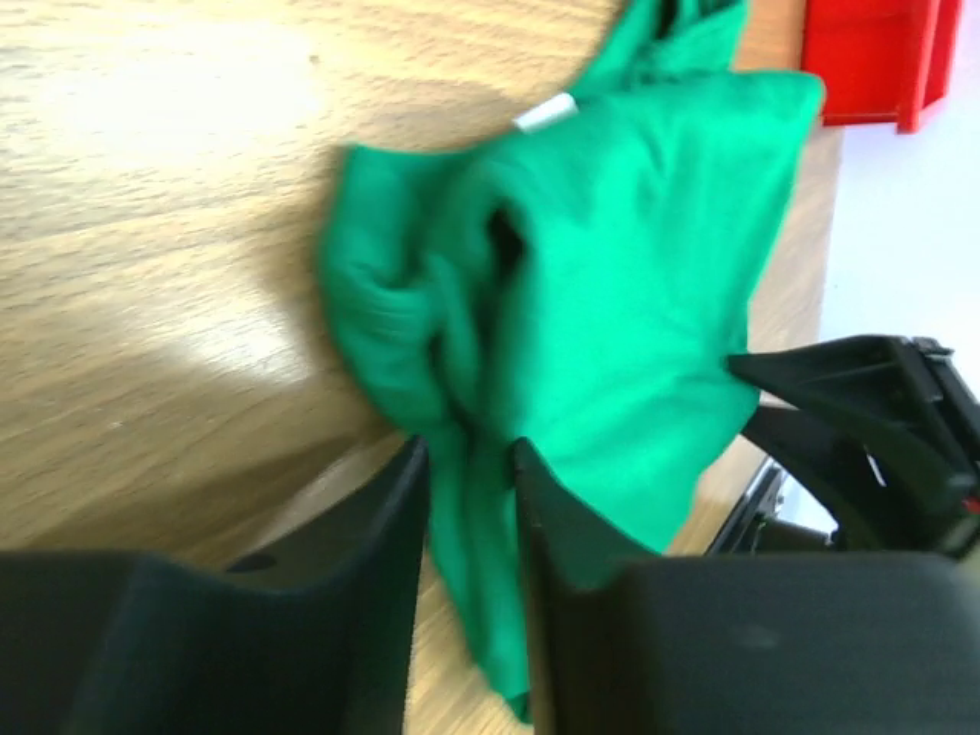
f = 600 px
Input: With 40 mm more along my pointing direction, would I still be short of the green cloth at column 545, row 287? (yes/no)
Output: no
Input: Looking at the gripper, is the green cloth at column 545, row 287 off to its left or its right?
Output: right
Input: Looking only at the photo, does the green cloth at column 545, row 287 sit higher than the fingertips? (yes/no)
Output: yes
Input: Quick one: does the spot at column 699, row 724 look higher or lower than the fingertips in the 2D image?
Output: lower
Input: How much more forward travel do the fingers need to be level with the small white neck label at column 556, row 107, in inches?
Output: ~4.6 in
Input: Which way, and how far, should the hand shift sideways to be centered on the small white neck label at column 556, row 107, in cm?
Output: right 2.7 cm
